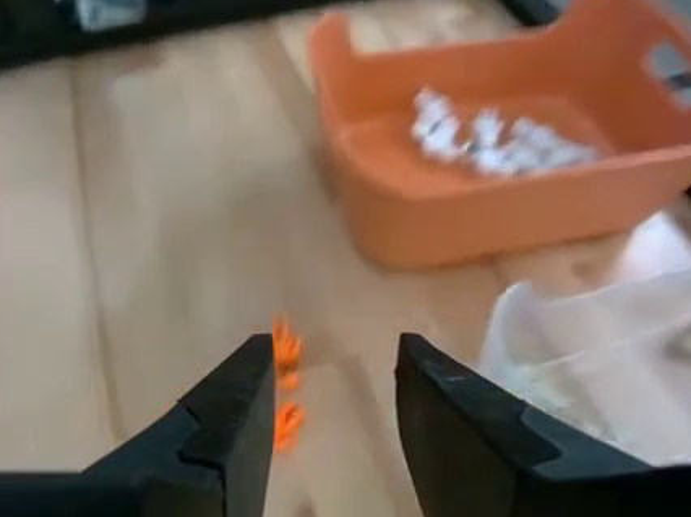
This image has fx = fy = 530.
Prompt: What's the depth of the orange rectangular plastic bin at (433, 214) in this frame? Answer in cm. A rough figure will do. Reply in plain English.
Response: I'd say 23 centimetres.

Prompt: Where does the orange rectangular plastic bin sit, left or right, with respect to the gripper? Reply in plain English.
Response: Pretty sure it's right.

